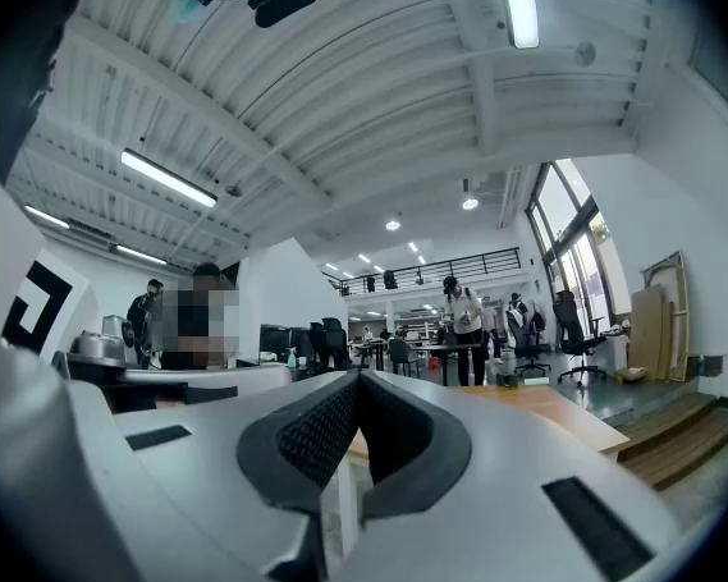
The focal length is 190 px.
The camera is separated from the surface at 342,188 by 2184 millimeters.
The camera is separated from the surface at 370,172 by 1946 millimeters.
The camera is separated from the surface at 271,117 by 1212 millimeters.
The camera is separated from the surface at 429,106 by 1192 millimeters.
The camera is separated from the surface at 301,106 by 1162 millimeters.
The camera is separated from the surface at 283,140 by 1473 millimeters.
